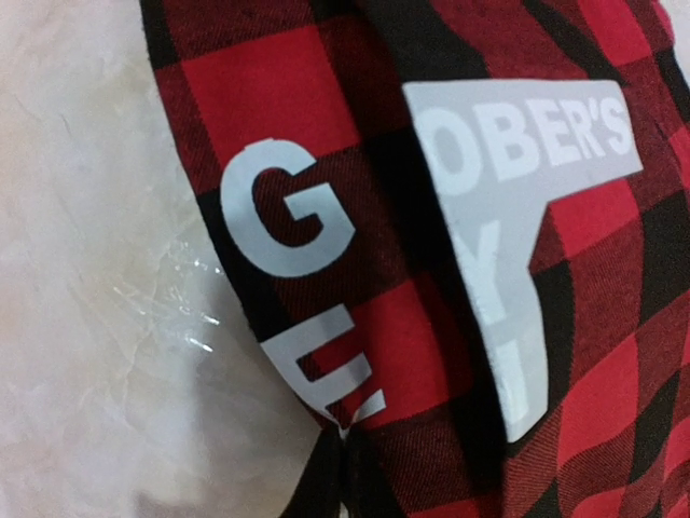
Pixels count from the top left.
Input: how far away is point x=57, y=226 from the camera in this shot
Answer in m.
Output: 0.082
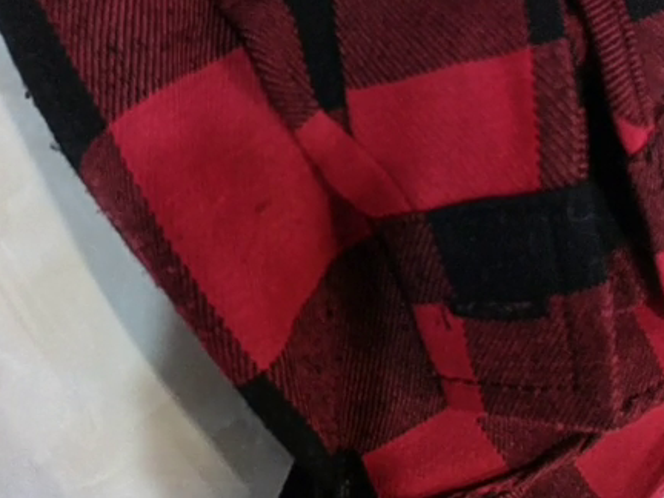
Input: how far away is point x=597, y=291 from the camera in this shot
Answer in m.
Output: 0.075
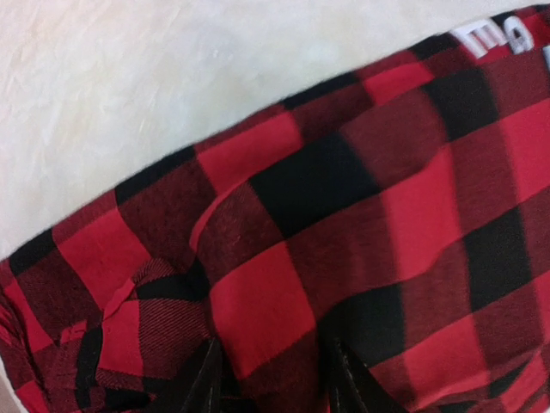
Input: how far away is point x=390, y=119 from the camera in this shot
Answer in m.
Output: 0.105
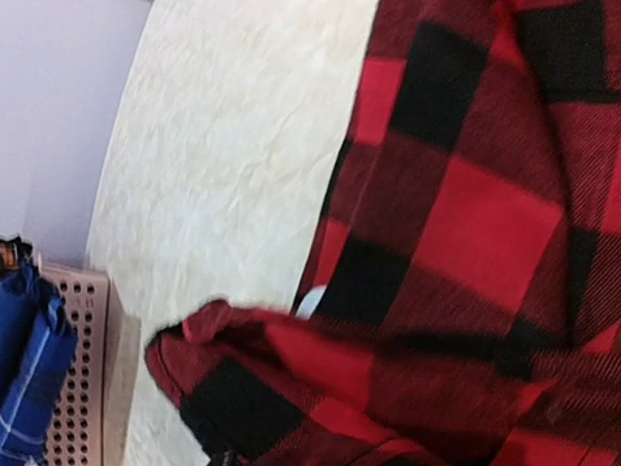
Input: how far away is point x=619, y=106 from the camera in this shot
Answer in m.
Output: 0.108
